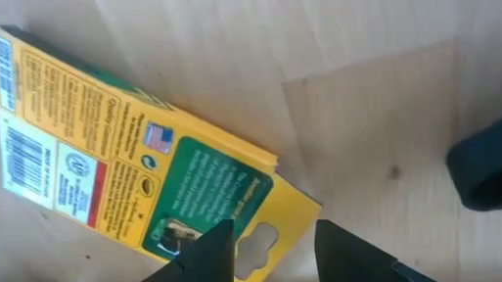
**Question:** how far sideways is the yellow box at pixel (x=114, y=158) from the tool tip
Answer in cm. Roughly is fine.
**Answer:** Left by 6 cm

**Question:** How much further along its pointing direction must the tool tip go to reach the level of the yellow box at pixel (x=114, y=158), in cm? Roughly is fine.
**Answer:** 1 cm

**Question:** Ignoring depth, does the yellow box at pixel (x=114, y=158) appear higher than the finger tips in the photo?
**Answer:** Yes

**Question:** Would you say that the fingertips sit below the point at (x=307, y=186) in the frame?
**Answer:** Yes

